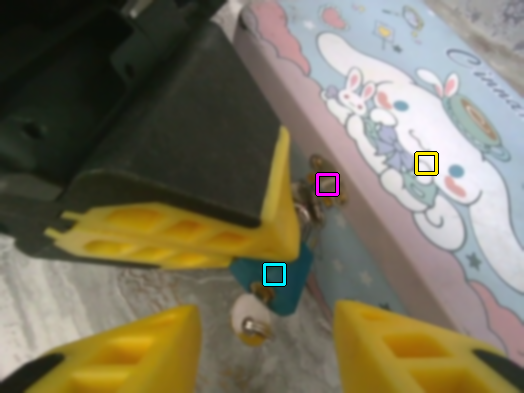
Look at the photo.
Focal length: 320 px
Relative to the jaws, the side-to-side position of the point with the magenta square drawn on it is 2 cm to the right.
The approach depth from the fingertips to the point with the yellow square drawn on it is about 5 cm.
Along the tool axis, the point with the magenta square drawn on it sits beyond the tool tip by 4 cm.
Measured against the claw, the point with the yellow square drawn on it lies right.
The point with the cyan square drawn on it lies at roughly 10 cm from the camera.
